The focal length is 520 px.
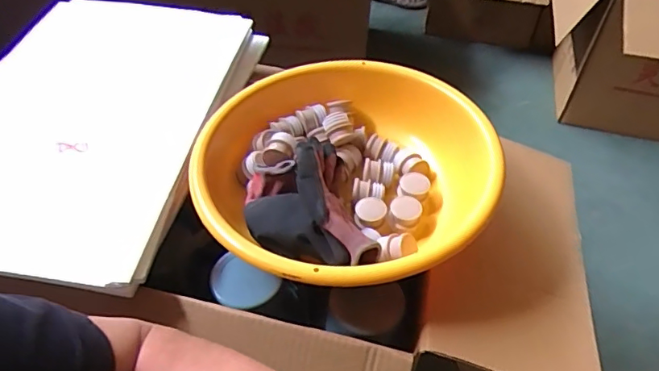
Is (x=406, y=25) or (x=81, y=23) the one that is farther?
(x=406, y=25)

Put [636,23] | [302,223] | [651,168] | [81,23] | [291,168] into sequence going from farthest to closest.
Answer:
[651,168], [636,23], [81,23], [291,168], [302,223]

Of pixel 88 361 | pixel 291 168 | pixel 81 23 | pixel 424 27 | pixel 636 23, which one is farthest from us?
pixel 424 27

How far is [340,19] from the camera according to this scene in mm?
1456

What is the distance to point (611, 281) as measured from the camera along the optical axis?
1.092 m

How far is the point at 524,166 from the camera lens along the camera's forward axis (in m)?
0.783

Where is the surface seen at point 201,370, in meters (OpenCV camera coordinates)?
(-0.073, 0.106, 0.299)

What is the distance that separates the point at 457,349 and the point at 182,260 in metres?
0.344

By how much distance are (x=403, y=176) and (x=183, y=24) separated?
0.544 metres

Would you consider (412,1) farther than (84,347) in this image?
Yes

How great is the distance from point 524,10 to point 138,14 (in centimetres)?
115.9

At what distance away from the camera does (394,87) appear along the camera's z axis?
734 millimetres

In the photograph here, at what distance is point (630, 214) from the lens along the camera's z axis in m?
1.218

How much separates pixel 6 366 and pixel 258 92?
51.3 centimetres

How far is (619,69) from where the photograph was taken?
4.190ft

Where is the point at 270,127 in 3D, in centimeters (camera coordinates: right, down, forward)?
(-8.2, -8.1, 72.9)

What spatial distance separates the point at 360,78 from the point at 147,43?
1.685 ft

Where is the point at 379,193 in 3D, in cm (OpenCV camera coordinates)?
(6.5, 1.0, 67.6)

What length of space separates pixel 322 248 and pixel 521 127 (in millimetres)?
993

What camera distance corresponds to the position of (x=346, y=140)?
2.365 ft

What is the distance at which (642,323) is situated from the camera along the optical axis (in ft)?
3.395

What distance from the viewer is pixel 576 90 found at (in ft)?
4.444
